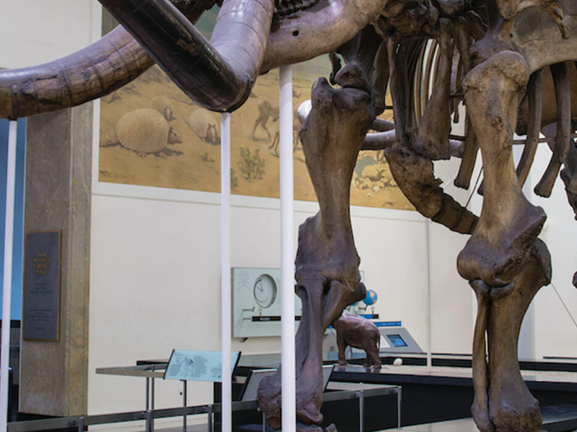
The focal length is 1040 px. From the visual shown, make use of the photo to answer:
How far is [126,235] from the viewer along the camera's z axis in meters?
12.3

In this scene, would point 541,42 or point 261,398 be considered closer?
point 261,398

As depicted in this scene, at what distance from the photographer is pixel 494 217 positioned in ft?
12.5

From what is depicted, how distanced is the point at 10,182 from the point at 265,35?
0.87 m

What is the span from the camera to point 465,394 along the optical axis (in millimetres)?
8188

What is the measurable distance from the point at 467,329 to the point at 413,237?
193 cm

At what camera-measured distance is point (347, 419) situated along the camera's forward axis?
8.86 metres

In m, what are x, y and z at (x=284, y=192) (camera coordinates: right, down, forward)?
(-0.01, -0.06, 2.67)

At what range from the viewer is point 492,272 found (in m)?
3.72

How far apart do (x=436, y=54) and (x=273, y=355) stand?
475 centimetres

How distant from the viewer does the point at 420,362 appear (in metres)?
12.3

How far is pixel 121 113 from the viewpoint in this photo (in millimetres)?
12296

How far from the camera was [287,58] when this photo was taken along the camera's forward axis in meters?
2.88

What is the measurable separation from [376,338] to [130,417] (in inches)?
129

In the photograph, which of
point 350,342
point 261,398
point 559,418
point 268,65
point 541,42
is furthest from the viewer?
point 350,342

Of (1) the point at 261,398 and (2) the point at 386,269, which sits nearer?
(1) the point at 261,398

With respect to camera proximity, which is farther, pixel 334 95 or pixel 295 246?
pixel 295 246

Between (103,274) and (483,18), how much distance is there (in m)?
8.46

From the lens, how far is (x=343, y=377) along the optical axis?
965 centimetres

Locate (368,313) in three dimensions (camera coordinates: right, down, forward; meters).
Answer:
(1.19, 1.45, 15.47)

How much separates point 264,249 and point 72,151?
3465 mm

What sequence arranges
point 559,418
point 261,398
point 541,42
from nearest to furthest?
point 261,398 < point 541,42 < point 559,418

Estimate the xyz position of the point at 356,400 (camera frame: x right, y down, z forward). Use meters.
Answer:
(0.57, 1.53, 8.69)
